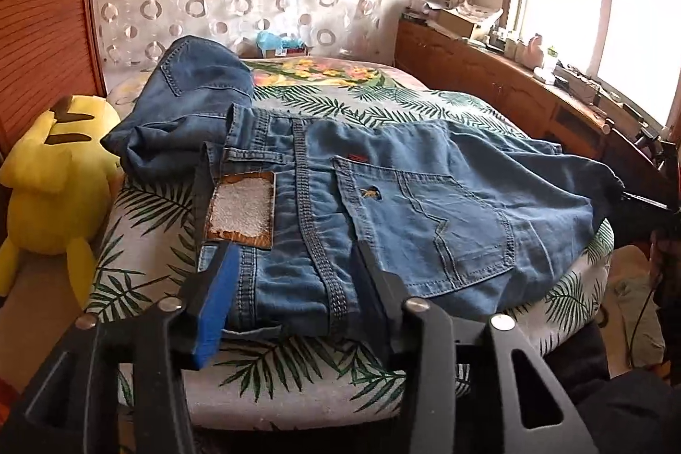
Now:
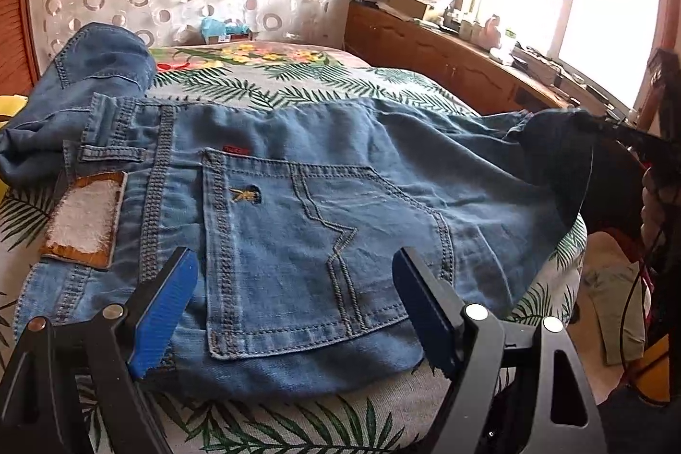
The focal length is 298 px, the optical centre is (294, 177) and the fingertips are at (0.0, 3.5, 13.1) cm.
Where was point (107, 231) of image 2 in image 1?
[266, 219]
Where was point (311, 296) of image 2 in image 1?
[426, 263]
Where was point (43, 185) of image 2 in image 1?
[174, 179]
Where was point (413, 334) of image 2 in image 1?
[492, 290]
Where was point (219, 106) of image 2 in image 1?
[339, 122]
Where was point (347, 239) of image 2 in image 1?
[443, 226]
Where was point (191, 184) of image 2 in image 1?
[327, 183]
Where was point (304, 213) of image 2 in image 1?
[412, 208]
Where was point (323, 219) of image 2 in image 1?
[425, 212]
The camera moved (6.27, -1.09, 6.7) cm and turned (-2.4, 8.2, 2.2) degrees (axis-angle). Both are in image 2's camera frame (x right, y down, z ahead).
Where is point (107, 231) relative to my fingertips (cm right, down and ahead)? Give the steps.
Same point in image 1: (266, 219)
Lens distortion: too large to triangulate
Depth ~ 15.4 cm
Right of the camera ~ -11.5 cm
Down from the camera ~ 3.3 cm
Offset = (right, down, depth) - fingertips = (-11.5, 3.3, 15.4) - (0.0, 3.5, 13.1) = (-11.5, -0.2, 2.3) cm
Would the fingertips close on that exact spot? no
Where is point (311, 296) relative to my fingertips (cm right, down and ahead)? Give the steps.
Same point in image 1: (426, 263)
Lens distortion: too large to triangulate
Depth ~ 15.0 cm
Right of the camera ~ 0.9 cm
Down from the camera ~ 6.4 cm
Offset = (right, down, depth) - fingertips = (0.9, 6.4, 15.0) - (0.0, 3.5, 13.1) = (0.9, 2.9, 1.9) cm
Would the fingertips close on that exact spot? no
